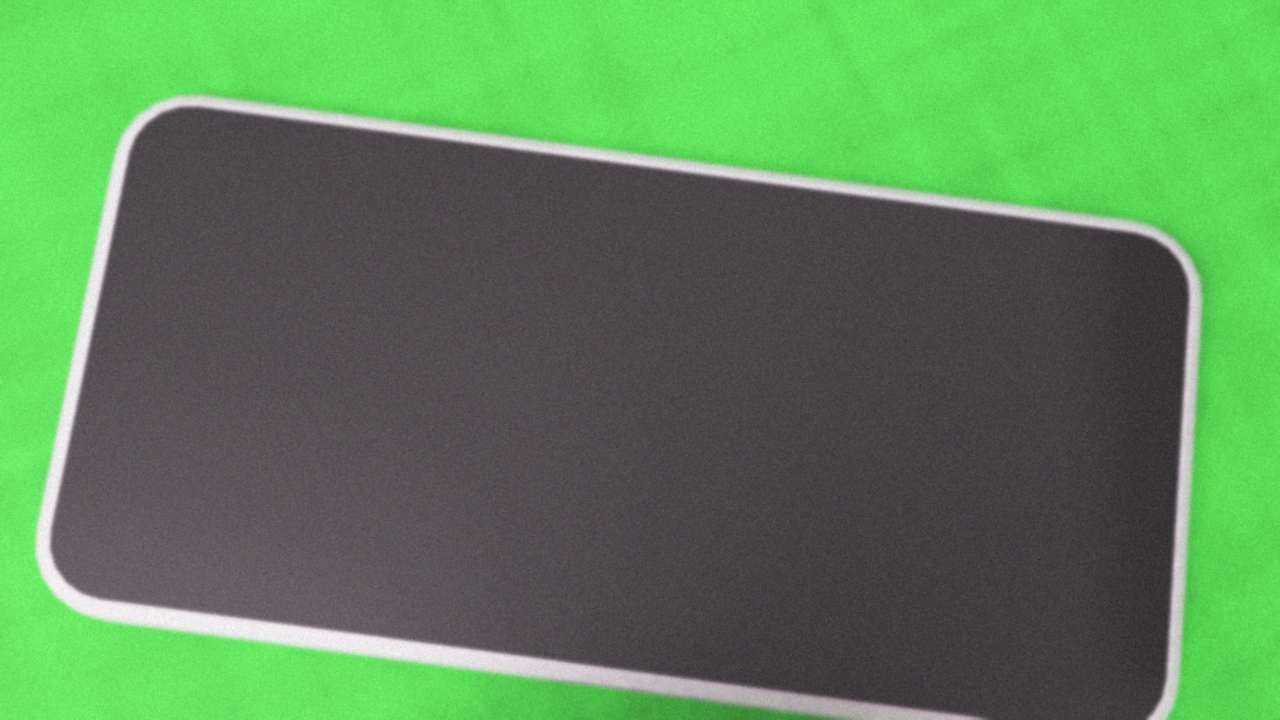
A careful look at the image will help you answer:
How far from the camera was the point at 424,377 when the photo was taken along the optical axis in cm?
27.0

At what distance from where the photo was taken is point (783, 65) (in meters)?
0.29

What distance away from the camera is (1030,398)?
272 millimetres

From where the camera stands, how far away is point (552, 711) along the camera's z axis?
0.27 m

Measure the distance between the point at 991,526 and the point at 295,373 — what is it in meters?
0.10

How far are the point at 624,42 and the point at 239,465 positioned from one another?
3.36 inches

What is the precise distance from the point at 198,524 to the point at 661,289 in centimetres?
7.1

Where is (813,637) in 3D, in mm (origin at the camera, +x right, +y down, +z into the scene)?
(23, 37, 263)

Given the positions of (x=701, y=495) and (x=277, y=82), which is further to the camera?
(x=277, y=82)

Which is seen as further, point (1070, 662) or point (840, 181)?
point (840, 181)

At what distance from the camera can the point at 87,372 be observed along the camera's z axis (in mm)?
268

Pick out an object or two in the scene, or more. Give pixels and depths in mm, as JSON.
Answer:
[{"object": "phone", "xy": [628, 422], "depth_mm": 269}]

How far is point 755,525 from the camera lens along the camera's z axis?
0.873 ft

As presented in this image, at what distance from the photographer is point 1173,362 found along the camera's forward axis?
274 mm

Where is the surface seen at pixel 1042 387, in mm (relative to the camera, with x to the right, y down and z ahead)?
(56, 4, 272)

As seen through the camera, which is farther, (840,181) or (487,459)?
(840,181)

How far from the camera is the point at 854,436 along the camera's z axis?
27.0 cm

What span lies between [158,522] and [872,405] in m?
0.10
